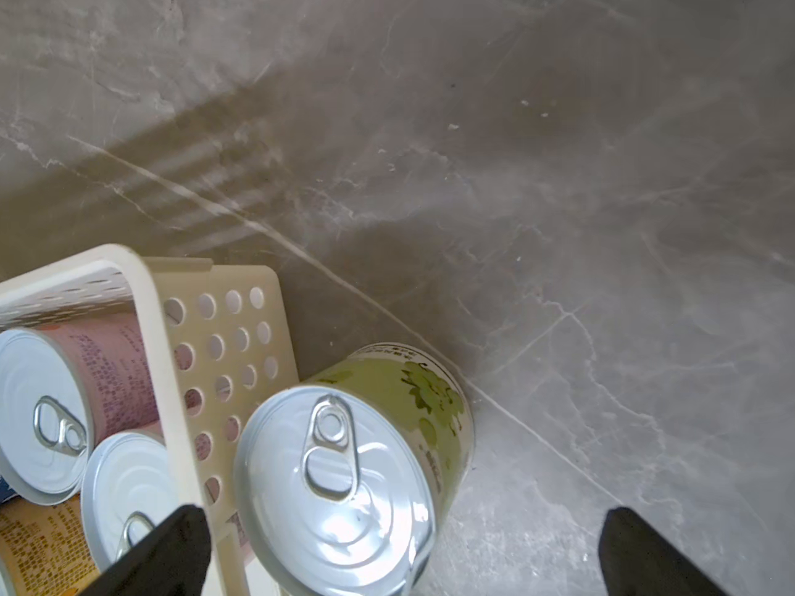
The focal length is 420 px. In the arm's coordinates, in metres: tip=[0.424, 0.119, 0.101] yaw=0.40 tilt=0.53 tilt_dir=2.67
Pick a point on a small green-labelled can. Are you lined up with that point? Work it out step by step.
Small green-labelled can: at (342, 497)
Where the gripper would land: (446, 449)
Error right in the picture: about -0.030 m
Error up in the picture: about -0.014 m
Picture right, in the arm's axes = (cos(yaw), sin(yaw)) = (cos(0.40), sin(0.40)) = (0.921, 0.389)
Picture up, in the arm's axes = (-sin(yaw), cos(yaw)) = (-0.389, 0.921)
Move = error right * picture right + error up * picture up = -0.030 * (0.921, 0.389) + (-0.014) * (-0.389, 0.921) = (-0.022, -0.025) m
New position = tip + move = (0.424, 0.119) + (-0.022, -0.025) = (0.402, 0.094) m
Distance to move = sqrt((-0.022)^2 + (-0.025)^2) = 0.033 m
Lined up (within 0.02 m)? 0.033 >= 0.02, so no
